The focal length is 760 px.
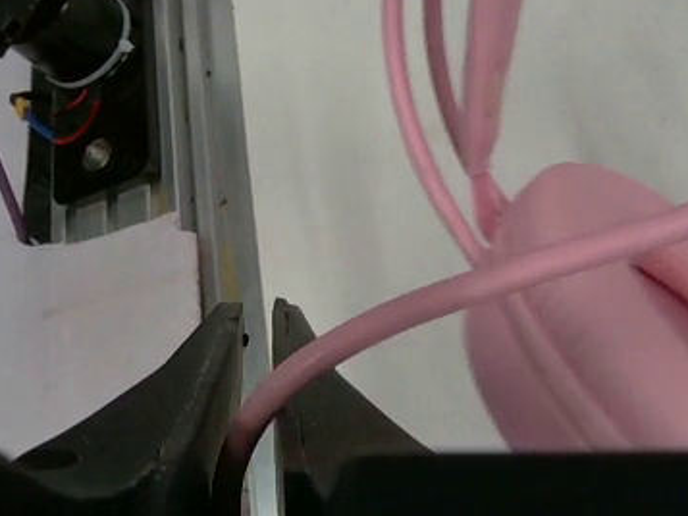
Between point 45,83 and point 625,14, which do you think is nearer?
point 625,14

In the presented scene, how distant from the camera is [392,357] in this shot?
330 mm

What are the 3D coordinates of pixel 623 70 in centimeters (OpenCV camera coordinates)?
(12.0, -8.1, 33.1)

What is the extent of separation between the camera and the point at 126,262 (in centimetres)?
40.4

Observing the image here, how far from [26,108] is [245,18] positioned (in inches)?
5.65

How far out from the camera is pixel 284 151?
0.387m

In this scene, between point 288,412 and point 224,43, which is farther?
point 224,43

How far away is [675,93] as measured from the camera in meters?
0.319

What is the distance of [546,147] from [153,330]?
21.0 centimetres

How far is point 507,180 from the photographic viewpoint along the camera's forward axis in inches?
13.20

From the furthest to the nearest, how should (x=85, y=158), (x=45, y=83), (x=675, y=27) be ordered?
1. (x=45, y=83)
2. (x=85, y=158)
3. (x=675, y=27)

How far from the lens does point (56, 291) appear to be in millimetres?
417

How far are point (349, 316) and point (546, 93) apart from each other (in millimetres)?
133

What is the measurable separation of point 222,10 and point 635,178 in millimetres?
263

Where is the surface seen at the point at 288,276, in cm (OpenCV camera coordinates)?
(-2.7, 0.9, 36.3)

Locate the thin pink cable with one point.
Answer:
(482,283)

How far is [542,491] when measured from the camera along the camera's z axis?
0.114 feet

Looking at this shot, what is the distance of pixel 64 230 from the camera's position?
43.2 centimetres
